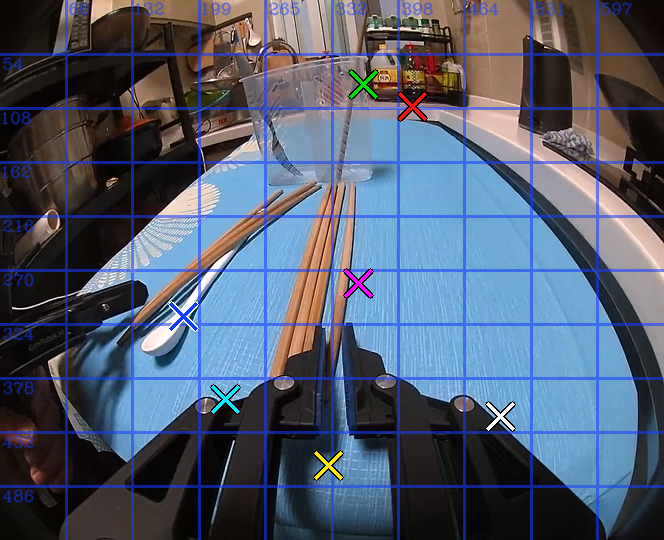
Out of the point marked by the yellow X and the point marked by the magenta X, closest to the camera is the point marked by the yellow X.
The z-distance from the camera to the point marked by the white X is 83 mm.
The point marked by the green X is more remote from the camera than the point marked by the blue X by 77 mm.
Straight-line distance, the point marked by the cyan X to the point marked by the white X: 132 mm.
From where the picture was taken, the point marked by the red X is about 674 mm away.
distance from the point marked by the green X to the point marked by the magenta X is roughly 221 mm
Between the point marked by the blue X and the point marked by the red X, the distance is 857 mm.
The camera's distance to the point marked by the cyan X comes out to 108 mm.
